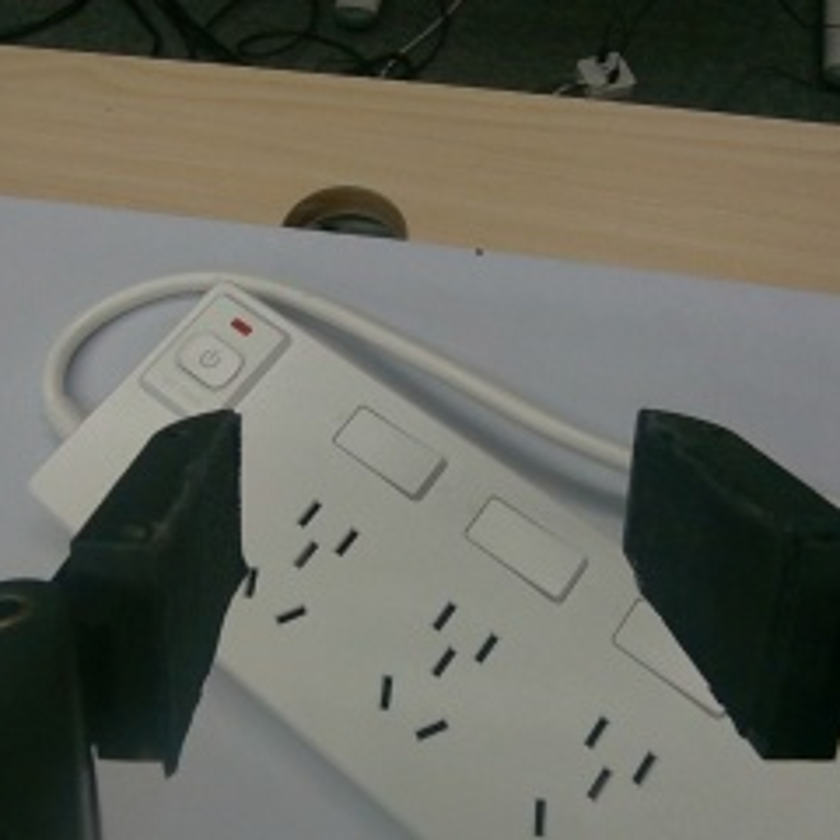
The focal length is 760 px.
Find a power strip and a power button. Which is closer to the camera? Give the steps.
Power strip: at (446, 638), depth ≈ 18.8 cm
Power button: at (211, 358), depth ≈ 22.0 cm
Compare the depths: 18.8 < 22.0
Answer: power strip
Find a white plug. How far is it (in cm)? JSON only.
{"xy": [607, 78], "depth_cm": 109.6}
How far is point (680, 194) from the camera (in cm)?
29.5
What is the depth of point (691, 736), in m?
0.175
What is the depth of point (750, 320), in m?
0.245
